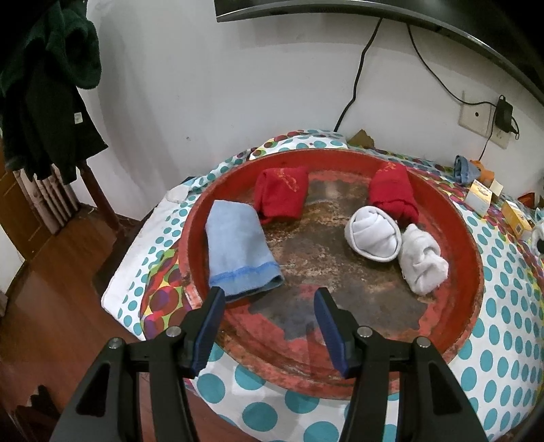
lens-to-light blue folded cloth at [238, 252] distance: 17.4 centimetres.
farther of the surface at [278, 348] and the surface at [383, 156]: The surface at [383, 156].
distance from camera to the surface at [108, 278]: 38.7 centimetres.
camera proximity the surface at [419, 233] vs the surface at [180, 109]: The surface at [419, 233].
camera-to-surface at [378, 364] distance: 5.5 centimetres.
